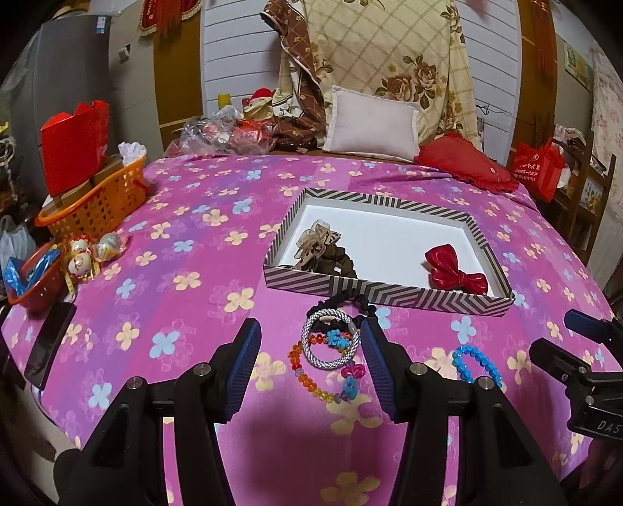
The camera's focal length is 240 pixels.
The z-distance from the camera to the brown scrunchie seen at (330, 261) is 29.5 cm.
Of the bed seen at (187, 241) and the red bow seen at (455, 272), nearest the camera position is the red bow.
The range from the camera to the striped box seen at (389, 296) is 25.5 cm.
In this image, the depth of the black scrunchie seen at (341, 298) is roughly 25.7 cm.
